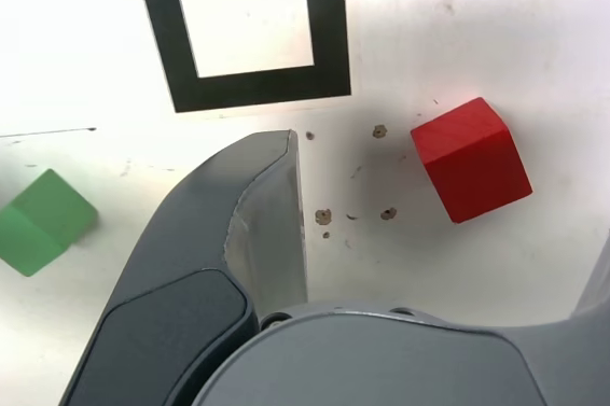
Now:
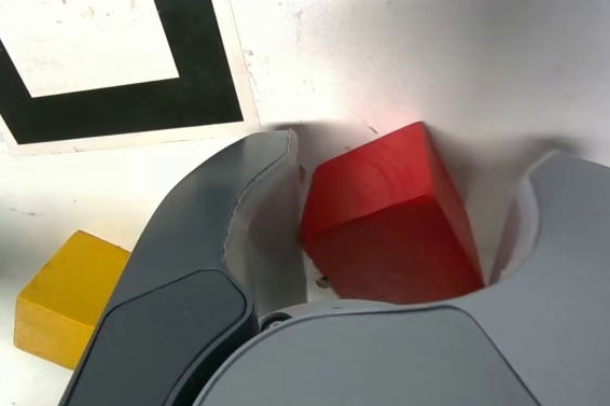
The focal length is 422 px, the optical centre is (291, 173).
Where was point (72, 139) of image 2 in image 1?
[221, 108]
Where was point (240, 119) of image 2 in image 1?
[349, 94]
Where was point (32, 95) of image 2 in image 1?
[199, 76]
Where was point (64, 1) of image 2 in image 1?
[244, 13]
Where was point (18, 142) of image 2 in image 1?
[177, 111]
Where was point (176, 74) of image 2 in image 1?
[312, 63]
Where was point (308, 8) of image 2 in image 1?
[406, 24]
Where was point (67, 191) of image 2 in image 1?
[204, 149]
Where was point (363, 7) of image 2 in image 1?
[439, 25]
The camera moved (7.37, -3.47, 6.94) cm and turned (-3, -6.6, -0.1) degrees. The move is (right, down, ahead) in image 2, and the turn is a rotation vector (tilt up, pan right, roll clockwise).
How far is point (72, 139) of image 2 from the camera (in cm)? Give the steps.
Match in image 1: (221, 108)
Lens distortion: small
Corrected for the turn = (221, 108) rotated by (3, 6.6, 0.1) degrees = (270, 86)
Disparity in x = 270 - 72 = 198 px
Pixels from centre = 270 - 291 = -21 px
Depth = (focal length × move right - pixels from centre × move ahead) / disparity = (422 × 7.37 - (-21) × 6.94) / 198 = (3110.14 - (-145.74)) / 198 = 3255.88 / 198 = 16.4 cm
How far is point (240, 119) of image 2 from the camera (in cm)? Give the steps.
Match in image 1: (349, 94)
Lens distortion: small
Corrected for the turn = (349, 94) rotated by (3, 6.6, 0.1) degrees = (401, 69)
Disparity in x = 401 - 240 = 161 px
Pixels from centre = 401 - 291 = 110 px
Depth = (focal length × move right - pixels from centre × move ahead) / disparity = (422 × 7.37 - 110 × 6.94) / 161 = (3110.14 - 763.4) / 161 = 2346.74 / 161 = 14.6 cm
